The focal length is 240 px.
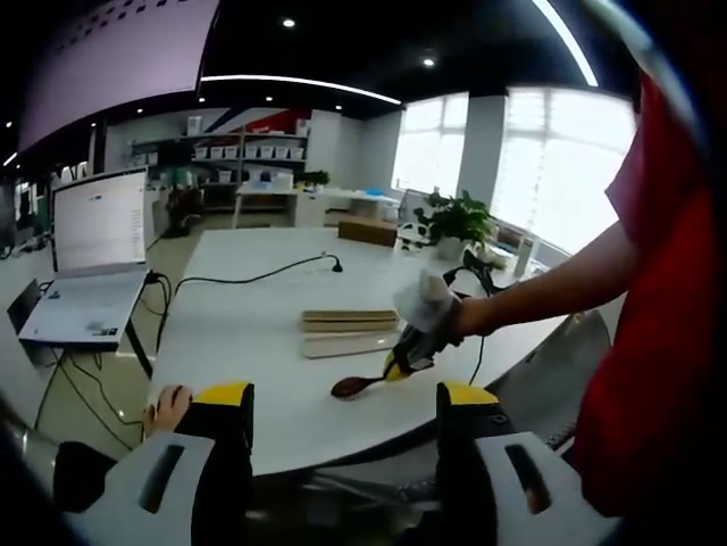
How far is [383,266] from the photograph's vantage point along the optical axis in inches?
37.52

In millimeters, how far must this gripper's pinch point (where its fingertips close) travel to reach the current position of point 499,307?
265

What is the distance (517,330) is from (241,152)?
19.075ft

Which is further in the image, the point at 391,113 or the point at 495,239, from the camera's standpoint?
the point at 391,113

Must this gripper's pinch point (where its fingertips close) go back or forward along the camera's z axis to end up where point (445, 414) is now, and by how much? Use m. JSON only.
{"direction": "back", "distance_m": 0.044}

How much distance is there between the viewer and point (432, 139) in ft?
11.625

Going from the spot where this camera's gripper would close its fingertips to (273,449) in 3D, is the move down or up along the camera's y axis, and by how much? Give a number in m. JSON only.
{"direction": "down", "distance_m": 0.196}

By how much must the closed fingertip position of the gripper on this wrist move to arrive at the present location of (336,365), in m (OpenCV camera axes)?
(-0.033, 0.124, 0.320)

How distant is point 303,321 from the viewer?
0.550 metres

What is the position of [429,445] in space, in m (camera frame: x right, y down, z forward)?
(0.121, 0.273, 0.304)

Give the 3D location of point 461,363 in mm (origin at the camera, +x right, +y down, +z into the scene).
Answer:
(243, 200, 485)

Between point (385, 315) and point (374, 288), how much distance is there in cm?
18.1

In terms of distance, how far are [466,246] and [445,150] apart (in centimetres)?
299.1

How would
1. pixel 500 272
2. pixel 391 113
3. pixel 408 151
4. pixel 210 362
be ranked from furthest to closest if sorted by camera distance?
pixel 391 113
pixel 408 151
pixel 500 272
pixel 210 362

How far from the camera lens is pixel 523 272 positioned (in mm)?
1149

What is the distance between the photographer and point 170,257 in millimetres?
2495

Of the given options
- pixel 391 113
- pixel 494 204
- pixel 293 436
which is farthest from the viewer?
pixel 391 113

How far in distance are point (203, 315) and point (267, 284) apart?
228mm

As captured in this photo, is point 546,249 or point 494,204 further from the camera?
point 494,204

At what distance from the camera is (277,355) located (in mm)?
443

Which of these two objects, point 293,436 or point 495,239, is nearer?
point 293,436

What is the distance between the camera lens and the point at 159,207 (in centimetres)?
293.7

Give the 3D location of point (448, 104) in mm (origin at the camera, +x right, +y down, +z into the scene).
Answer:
(1552, -2856, 3038)

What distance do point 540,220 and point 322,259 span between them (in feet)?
8.075

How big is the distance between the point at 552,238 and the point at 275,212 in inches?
195.44

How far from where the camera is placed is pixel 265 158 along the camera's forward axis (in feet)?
15.807

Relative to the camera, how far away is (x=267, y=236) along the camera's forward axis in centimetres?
111.6
